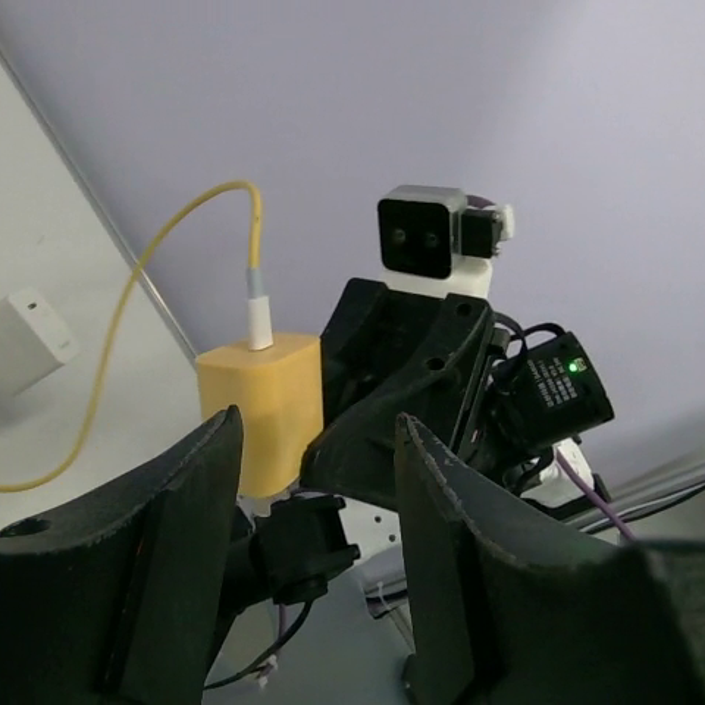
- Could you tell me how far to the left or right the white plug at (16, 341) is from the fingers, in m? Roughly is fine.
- Roughly 0.20 metres to the left for the white plug at (16, 341).
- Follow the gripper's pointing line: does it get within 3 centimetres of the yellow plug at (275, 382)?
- Yes.
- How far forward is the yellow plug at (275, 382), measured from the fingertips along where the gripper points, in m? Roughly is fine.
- Something like 0.02 metres.
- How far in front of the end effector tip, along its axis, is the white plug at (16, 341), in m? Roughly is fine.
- About 0.16 metres, forward only.
